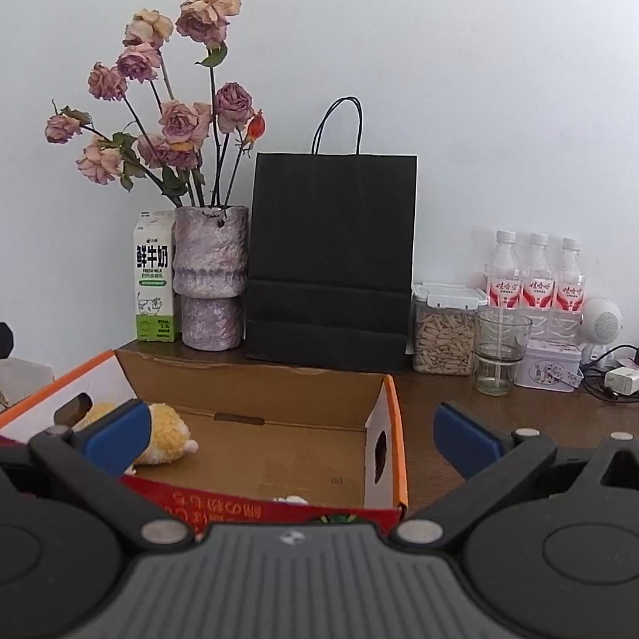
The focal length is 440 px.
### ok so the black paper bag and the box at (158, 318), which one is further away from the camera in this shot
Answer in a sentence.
Between the black paper bag and the box at (158, 318), the object deeper in the scene is the box.

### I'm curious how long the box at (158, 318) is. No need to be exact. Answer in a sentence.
Measured end to end, the box at (158, 318) is approximately 23 cm.

